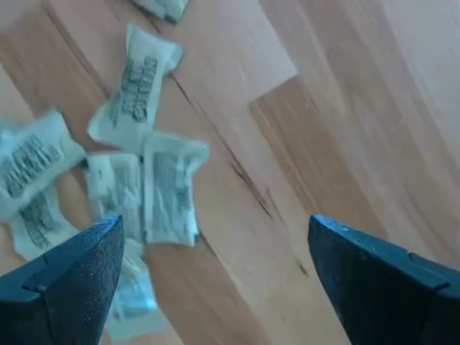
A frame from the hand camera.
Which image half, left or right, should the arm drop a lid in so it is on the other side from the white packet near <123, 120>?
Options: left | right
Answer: right
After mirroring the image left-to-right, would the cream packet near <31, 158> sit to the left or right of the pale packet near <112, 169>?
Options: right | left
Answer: right
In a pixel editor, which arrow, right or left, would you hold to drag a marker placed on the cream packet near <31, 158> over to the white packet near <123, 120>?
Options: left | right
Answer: right
